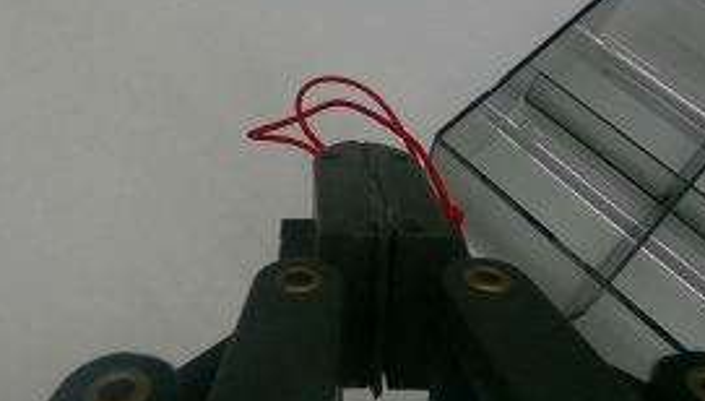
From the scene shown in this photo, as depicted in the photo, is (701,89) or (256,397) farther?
(701,89)

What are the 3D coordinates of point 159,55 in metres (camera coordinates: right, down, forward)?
(-0.080, -0.060, 0.225)

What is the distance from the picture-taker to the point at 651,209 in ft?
0.684

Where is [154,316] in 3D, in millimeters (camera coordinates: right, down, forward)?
(-64, 37, 181)

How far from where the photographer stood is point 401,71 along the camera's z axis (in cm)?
23.3

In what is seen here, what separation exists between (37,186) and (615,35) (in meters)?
0.238

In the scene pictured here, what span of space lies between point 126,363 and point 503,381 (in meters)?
0.039

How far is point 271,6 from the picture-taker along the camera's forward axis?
0.242m

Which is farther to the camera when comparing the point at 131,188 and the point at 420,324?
the point at 131,188

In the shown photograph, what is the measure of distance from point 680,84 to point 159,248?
0.707 ft

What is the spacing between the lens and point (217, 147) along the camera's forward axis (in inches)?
8.24

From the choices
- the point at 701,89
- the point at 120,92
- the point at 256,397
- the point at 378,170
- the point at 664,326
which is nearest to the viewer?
the point at 256,397

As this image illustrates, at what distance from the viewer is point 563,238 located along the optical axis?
0.677ft

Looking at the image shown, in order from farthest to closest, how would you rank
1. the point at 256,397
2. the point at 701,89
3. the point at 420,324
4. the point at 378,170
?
1. the point at 701,89
2. the point at 378,170
3. the point at 420,324
4. the point at 256,397

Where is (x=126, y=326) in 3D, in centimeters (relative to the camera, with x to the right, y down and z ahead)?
(-7.2, 4.0, 17.8)

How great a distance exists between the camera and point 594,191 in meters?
0.214

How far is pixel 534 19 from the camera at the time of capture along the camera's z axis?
0.830ft

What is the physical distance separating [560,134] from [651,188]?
0.036 metres

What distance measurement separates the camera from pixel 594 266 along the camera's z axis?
202 millimetres

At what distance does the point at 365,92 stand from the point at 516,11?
8.5cm

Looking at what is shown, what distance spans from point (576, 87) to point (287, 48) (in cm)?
12.0

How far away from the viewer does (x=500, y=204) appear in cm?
19.5
